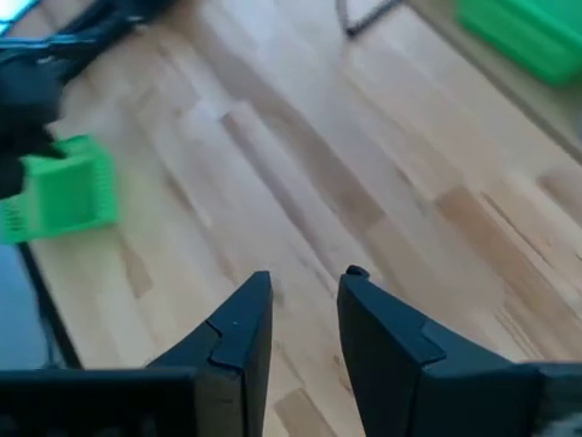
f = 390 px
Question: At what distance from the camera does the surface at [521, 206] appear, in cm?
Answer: approximately 41.3cm

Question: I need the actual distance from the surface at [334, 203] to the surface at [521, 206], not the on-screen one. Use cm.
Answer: approximately 19.1cm

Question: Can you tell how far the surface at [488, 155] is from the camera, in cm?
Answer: approximately 43.0cm

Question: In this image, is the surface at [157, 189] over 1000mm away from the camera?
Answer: no

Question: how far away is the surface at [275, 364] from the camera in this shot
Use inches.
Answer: approximately 16.7in

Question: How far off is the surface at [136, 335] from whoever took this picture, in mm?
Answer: approximately 461mm

